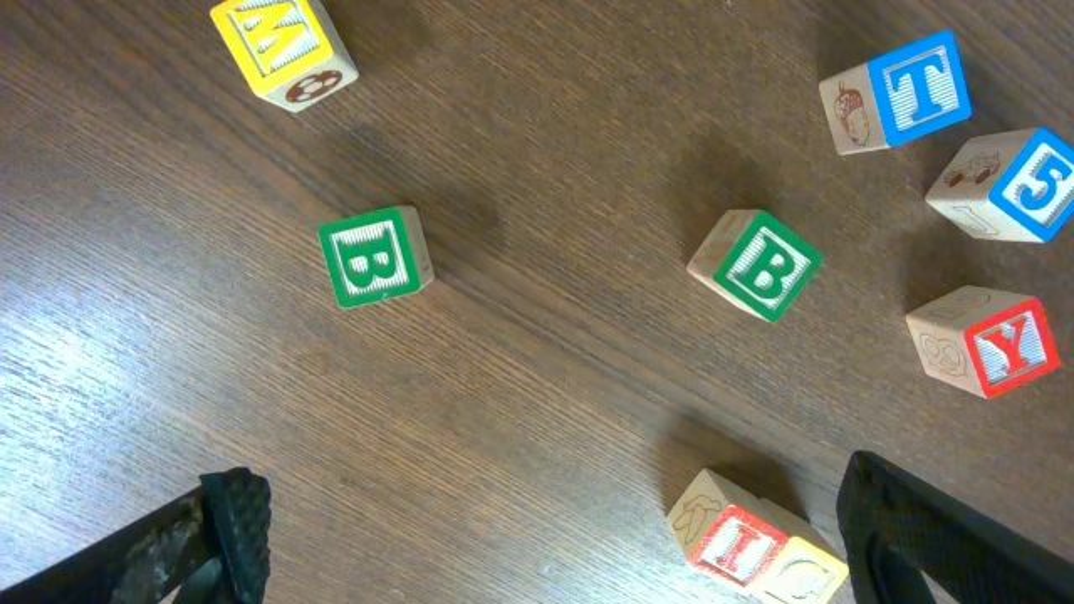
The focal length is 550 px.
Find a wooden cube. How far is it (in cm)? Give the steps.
Location: (979, 329)
Edges: (964, 287), (1004, 392)
Span in the image = √((1004 − 964)² + (392 − 287)²) = 112 px
Actual span ≈ 4.4 cm
Depth = focal length × actual span / span in the image = 550 × 4.4 / 112 = 21.6 cm
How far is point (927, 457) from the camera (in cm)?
24.0
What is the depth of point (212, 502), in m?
0.079
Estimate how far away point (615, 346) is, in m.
0.227
